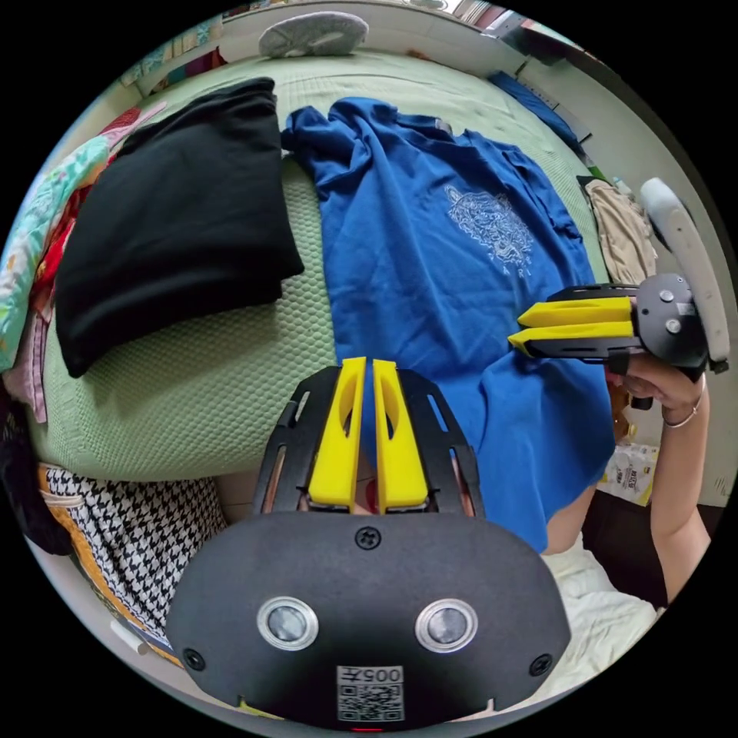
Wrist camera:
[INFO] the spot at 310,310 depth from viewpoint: 165 mm.
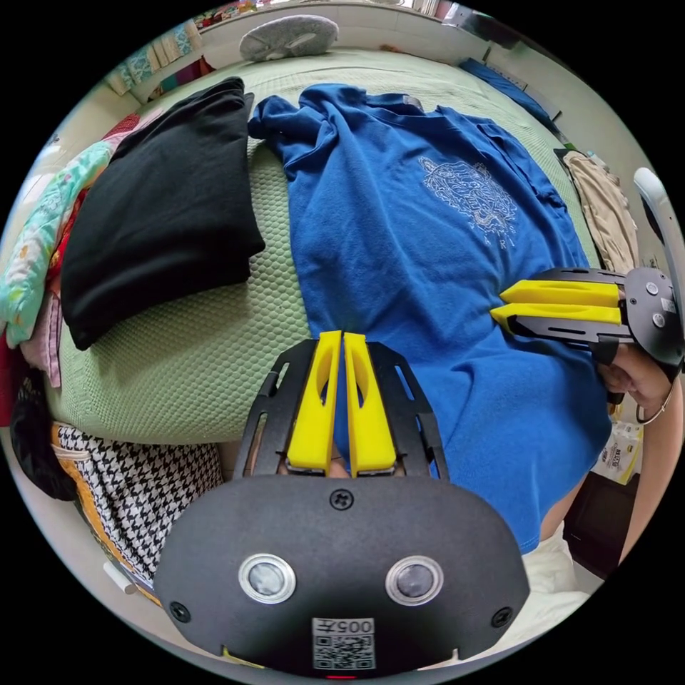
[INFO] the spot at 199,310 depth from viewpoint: 144 mm.
